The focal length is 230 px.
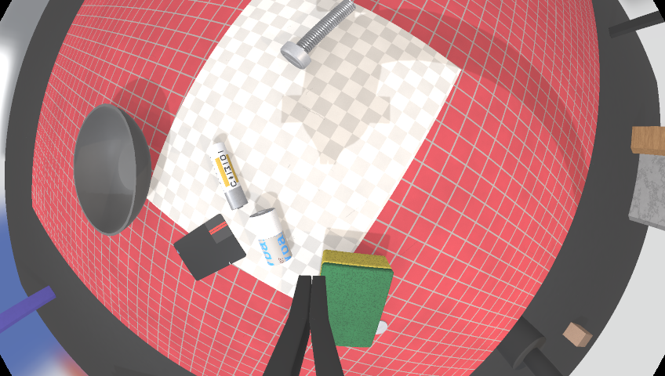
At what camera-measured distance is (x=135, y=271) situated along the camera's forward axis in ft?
0.770

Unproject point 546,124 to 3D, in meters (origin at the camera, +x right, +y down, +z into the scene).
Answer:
(0.290, -0.087, 0.210)

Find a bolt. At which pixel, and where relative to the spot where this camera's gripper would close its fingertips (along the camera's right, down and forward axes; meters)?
[316,35], offset (-0.004, -0.193, 0.061)

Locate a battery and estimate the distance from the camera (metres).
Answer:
(270, 236), 0.200 metres

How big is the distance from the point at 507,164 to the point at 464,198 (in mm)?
75

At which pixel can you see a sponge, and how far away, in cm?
[355,294], 19.6 cm

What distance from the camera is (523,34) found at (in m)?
0.193

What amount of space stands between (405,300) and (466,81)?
0.844 ft

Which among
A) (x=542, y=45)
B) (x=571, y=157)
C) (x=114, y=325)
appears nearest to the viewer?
(x=542, y=45)

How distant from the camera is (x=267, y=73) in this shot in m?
0.204

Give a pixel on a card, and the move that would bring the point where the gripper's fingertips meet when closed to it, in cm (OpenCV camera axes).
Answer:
(209, 247), offset (-12.6, 1.3, 10.8)

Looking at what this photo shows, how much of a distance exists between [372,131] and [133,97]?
0.985ft

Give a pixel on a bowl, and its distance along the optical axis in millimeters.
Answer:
(111, 169), 207 millimeters

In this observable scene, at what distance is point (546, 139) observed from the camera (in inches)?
8.38

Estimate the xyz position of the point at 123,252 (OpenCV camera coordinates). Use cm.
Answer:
(-30.6, 9.5, 23.1)

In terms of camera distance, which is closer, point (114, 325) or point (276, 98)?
point (276, 98)

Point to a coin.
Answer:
(381,327)

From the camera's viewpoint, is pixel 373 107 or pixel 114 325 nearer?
pixel 373 107

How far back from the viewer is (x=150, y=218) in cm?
22.4

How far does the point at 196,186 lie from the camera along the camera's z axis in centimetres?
21.9

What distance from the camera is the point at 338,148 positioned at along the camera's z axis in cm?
21.5

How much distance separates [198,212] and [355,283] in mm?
179

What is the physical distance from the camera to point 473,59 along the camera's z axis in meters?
0.202
